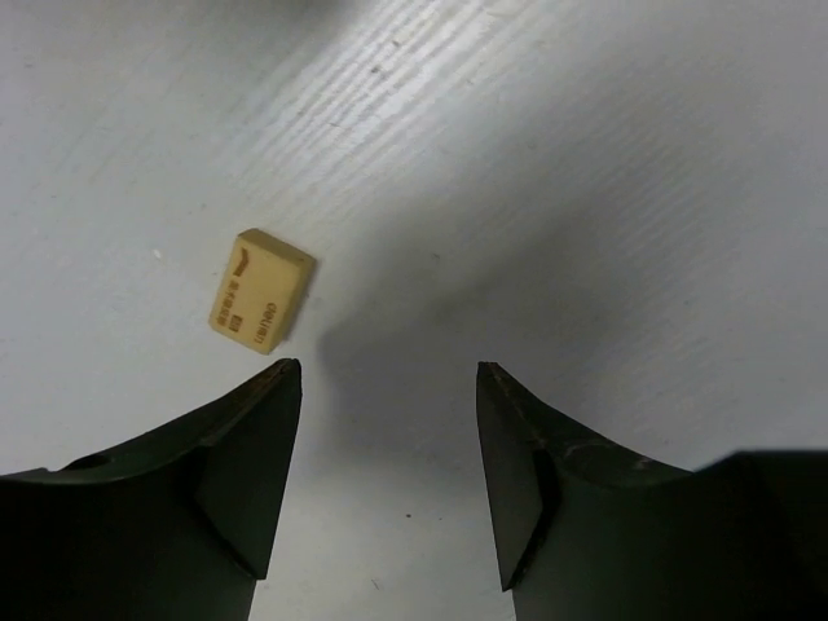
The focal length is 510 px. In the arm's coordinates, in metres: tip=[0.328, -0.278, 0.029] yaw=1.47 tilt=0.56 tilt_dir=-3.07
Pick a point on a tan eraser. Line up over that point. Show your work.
Tan eraser: at (260, 290)
Spot straight below the gripper: (393, 350)
Gap right in the picture ≈ -0.038 m
Gap up in the picture ≈ 0.023 m
Picture right, in the arm's axes = (cos(yaw), sin(yaw)) = (cos(1.47), sin(1.47)) = (0.101, 0.995)
Picture up, in the arm's axes = (-sin(yaw), cos(yaw)) = (-0.995, 0.101)
Move = gap right × picture right + gap up × picture up = -0.038 × (0.101, 0.995) + 0.023 × (-0.995, 0.101) = (-0.027, -0.035) m
Target = tip + move = (0.328, -0.278) + (-0.027, -0.035) = (0.301, -0.313) m
Length of the move = √((-0.027)² + (-0.035)²) = 0.044 m
Lined up already (within 0.02 m)? 0.044 ≥ 0.02, so no
